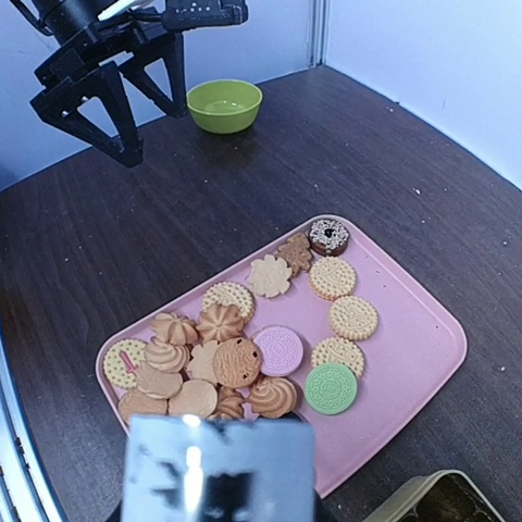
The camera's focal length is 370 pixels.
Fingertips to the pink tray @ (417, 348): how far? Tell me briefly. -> 28.7 centimeters away.
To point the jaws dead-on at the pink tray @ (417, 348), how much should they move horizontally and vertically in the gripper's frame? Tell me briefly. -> You'd move 18.8 centimeters right and 11.3 centimeters down.
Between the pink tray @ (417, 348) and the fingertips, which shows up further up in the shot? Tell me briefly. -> In the shot, the pink tray @ (417, 348) appears further up.
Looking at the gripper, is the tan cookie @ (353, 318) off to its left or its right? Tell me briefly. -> Confirmed: right.
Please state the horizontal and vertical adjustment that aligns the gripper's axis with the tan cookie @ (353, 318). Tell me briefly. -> Move the gripper 12.4 centimeters right and 9.0 centimeters down.
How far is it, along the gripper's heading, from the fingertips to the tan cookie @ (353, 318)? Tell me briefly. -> Still 20.7 centimeters.
